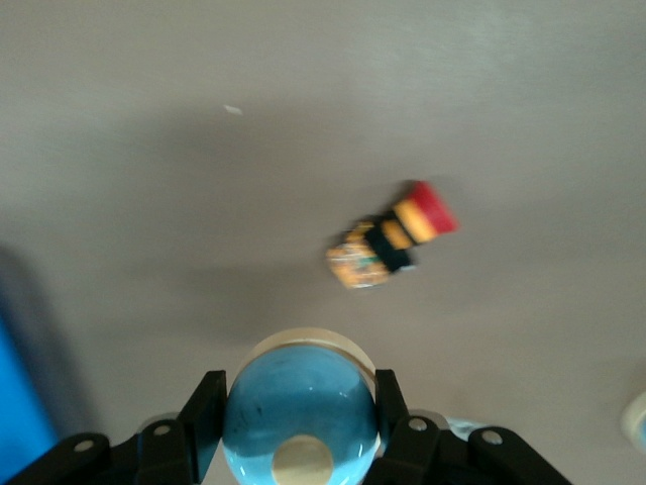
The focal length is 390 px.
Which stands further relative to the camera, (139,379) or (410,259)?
(139,379)

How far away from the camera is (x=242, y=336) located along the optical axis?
295mm

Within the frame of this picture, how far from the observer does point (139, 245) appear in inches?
10.57

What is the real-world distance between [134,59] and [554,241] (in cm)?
29.2

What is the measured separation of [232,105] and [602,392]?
0.355 meters

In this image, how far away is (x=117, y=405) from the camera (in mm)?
320

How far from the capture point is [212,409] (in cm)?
13.6

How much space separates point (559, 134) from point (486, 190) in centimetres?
5.5

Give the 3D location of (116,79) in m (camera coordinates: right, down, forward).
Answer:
(-0.124, -0.098, 0.231)

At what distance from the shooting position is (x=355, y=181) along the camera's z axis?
252 millimetres

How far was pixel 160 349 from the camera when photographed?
11.77 inches

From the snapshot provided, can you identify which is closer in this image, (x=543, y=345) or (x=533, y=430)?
(x=543, y=345)

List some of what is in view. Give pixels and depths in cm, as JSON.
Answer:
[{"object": "blue bell", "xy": [298, 414], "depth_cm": 12.4}, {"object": "push button", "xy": [389, 235], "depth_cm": 24.0}]

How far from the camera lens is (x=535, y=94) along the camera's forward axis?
23.3 cm

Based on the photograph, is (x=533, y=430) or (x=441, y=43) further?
(x=533, y=430)

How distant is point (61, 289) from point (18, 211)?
60mm

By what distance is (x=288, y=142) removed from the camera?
0.244 meters

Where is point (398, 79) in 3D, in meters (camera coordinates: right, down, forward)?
(0.043, -0.098, 0.230)
